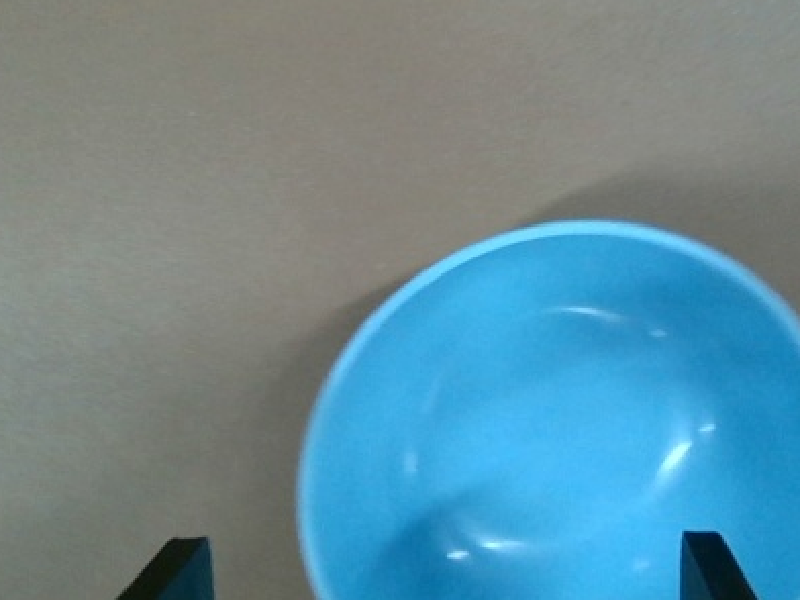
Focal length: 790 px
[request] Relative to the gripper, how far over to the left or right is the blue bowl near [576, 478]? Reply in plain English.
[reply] To line the gripper up with the blue bowl, it needs to move 3.3cm to the right.
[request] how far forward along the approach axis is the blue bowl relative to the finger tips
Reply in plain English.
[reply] Along the gripper's pointing direction, the blue bowl lies ahead of the fingertips by 6.7cm.
